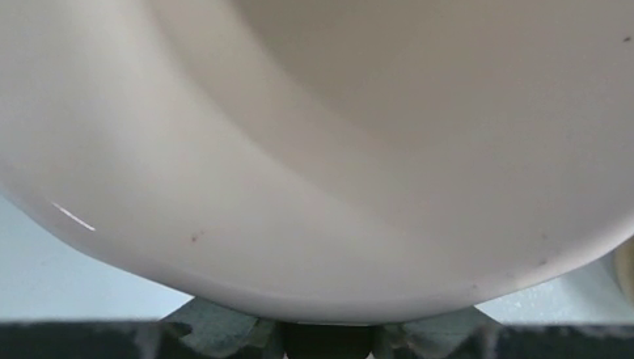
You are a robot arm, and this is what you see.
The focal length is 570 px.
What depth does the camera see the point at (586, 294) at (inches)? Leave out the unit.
11.5

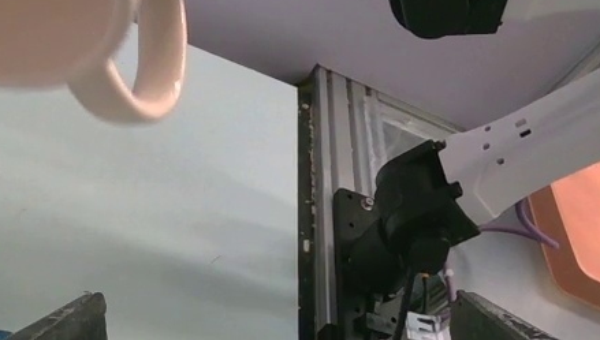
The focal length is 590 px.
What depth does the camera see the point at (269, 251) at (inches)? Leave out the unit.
21.4

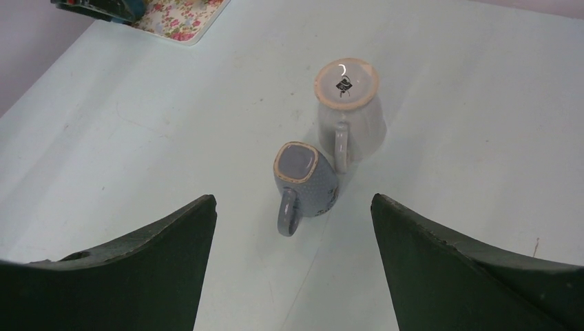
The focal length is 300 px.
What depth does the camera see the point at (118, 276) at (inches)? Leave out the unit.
2.7

